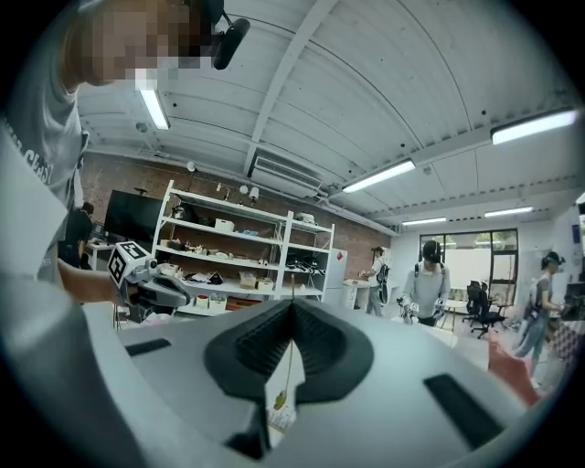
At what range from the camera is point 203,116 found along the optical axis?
4.535 feet

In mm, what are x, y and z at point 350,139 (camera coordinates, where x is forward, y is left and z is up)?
(1561, -769, 1258)

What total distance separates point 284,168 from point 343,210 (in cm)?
177.0

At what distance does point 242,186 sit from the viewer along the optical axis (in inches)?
82.54

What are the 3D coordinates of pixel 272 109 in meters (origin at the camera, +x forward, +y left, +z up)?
(1.302, 0.239, 1.472)

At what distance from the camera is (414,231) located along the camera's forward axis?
415.7cm

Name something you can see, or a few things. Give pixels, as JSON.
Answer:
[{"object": "thin handle", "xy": [289, 361]}]

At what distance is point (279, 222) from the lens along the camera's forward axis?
262.3cm

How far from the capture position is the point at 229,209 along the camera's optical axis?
224.4cm

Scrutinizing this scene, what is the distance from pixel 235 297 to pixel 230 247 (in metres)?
0.950

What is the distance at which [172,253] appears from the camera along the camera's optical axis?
202.0cm

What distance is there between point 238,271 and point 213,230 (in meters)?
1.054

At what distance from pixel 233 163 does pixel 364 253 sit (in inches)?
172.33

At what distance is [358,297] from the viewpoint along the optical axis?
3.461 meters

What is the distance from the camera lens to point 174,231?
2054 mm

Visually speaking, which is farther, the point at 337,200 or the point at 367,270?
the point at 367,270

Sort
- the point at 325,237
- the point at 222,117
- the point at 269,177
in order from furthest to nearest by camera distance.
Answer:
the point at 325,237, the point at 269,177, the point at 222,117

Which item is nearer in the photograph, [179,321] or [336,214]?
[179,321]
